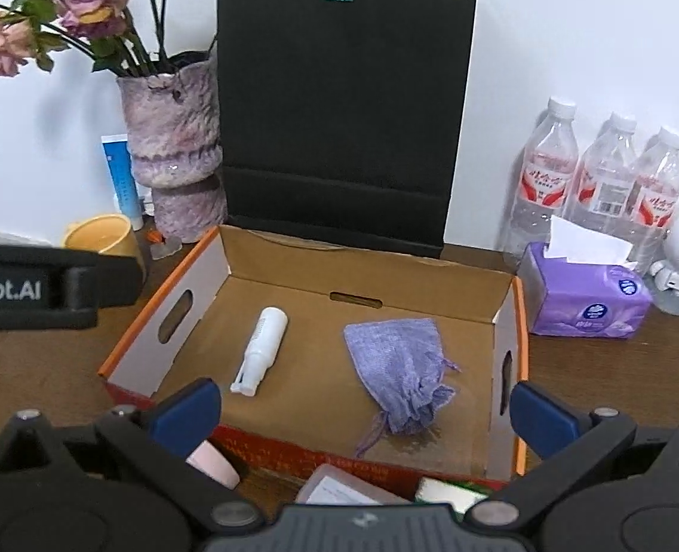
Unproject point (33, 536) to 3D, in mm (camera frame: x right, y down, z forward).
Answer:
(-43, 35, 42)

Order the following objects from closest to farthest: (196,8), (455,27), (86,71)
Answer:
1. (455,27)
2. (196,8)
3. (86,71)

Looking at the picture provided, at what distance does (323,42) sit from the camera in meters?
0.377

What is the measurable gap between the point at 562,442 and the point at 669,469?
3.8 cm

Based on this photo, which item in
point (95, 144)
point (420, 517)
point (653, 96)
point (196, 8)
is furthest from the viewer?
point (95, 144)

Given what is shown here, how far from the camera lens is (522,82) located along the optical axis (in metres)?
0.452

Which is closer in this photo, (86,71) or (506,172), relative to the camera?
(506,172)

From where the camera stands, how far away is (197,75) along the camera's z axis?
0.463m

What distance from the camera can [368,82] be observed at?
389 mm

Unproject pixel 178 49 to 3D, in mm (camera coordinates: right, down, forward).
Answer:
(-228, -314, 534)

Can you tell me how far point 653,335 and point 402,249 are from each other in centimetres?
33.6

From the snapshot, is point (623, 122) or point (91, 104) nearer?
point (623, 122)

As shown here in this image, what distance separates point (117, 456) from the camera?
0.073m

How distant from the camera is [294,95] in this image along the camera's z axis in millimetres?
417

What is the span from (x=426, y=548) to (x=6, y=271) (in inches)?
4.59

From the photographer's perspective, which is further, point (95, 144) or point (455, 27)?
point (95, 144)

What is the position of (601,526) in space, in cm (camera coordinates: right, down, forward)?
(3.5, 3.5, 4.6)

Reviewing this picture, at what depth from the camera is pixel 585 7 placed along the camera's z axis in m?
0.373

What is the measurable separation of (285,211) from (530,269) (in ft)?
0.932

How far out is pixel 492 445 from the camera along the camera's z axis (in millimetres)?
335

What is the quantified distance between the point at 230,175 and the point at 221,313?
0.511ft

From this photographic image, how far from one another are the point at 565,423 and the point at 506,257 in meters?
0.490

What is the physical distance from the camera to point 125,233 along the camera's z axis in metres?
0.476
